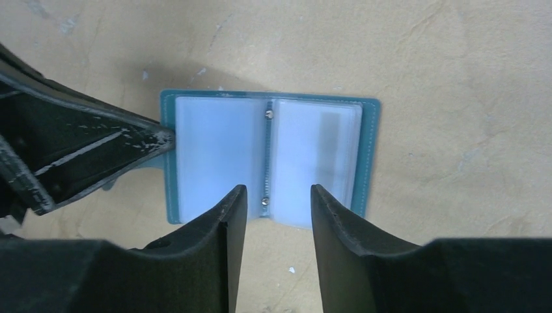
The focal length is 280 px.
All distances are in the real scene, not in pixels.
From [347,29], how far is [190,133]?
0.435 feet

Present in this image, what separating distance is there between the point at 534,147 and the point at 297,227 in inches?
6.76

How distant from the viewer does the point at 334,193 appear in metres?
0.21

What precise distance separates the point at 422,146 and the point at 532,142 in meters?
0.07

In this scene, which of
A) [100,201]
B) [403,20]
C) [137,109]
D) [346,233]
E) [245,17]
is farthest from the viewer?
[100,201]

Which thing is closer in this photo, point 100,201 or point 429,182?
point 429,182

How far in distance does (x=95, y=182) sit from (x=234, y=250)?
11.7cm

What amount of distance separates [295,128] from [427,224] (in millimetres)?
122

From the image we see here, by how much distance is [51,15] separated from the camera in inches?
9.78

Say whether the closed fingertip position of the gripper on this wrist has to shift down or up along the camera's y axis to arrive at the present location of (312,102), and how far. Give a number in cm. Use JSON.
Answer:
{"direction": "up", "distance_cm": 5.7}

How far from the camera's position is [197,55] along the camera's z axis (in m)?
0.22

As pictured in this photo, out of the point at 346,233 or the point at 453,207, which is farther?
the point at 453,207

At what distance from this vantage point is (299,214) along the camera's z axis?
22.1 cm

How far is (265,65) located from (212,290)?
0.577ft

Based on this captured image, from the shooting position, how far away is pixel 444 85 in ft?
0.61

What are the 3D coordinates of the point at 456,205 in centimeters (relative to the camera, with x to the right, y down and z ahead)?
(12.7, 3.2, 20.3)

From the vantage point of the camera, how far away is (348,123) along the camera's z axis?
19.5cm

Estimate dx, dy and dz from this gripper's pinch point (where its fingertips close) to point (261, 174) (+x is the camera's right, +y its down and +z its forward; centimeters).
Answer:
(-1.4, -0.5, 7.3)

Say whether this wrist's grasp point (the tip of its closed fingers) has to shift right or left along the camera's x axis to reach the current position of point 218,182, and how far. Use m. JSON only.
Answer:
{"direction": "left", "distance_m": 0.047}

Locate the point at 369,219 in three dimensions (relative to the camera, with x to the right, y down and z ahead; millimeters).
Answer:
(69, 45, 221)

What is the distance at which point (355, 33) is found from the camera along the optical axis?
0.632 feet

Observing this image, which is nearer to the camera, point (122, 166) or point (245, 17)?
point (122, 166)

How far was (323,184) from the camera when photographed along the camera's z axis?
21.0 cm

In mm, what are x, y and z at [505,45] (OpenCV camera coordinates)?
(140, -72, 174)

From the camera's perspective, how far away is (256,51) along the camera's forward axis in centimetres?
21.2

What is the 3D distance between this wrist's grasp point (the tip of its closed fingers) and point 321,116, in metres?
0.07

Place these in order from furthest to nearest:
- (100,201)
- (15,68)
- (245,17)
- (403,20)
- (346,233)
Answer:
1. (100,201)
2. (245,17)
3. (403,20)
4. (15,68)
5. (346,233)
